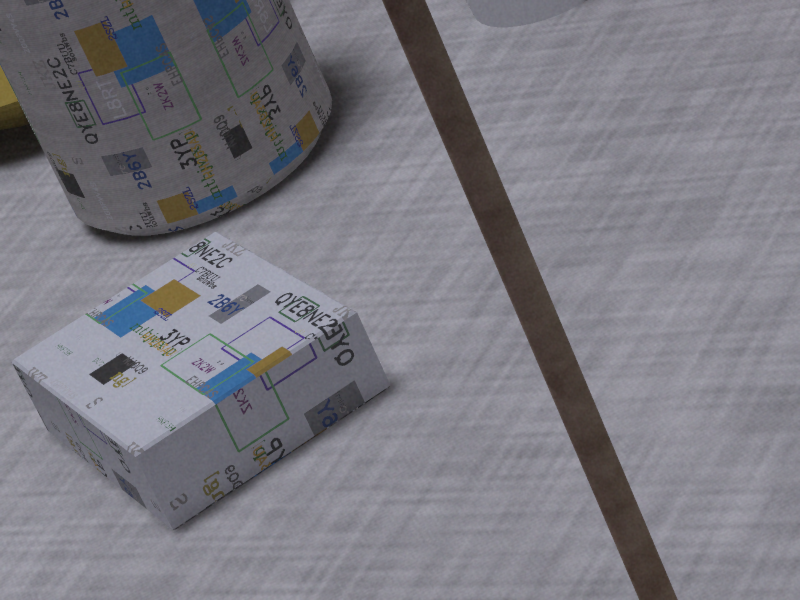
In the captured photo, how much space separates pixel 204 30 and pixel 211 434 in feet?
0.519

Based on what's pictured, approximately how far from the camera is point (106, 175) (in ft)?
2.851

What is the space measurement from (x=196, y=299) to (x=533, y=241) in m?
0.090

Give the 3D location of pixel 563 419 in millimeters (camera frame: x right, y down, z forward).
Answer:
(29, 21, 528)

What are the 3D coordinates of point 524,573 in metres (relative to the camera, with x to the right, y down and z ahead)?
(0.027, 0.060, 0.666)

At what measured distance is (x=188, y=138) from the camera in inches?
33.82

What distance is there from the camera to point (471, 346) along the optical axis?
75.9cm

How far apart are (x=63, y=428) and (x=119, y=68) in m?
0.117

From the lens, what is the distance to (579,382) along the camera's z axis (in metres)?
0.524

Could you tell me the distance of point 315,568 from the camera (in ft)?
2.296

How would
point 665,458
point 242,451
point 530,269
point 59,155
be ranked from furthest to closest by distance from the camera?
point 59,155
point 242,451
point 665,458
point 530,269

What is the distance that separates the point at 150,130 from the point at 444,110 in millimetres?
369

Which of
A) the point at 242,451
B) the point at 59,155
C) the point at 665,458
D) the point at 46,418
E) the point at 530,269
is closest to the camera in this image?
the point at 530,269

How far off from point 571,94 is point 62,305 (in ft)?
0.518

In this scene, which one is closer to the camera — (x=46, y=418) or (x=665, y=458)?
(x=665, y=458)

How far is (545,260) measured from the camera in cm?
78.2

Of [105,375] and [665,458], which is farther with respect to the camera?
[105,375]

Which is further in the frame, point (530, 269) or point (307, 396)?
point (307, 396)

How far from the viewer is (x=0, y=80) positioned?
1.023 m

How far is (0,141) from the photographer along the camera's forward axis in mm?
988

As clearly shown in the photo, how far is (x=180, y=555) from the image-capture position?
0.727m

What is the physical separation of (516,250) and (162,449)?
237mm

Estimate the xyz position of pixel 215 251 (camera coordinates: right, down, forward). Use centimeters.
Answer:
(-4.9, -1.3, 80.2)
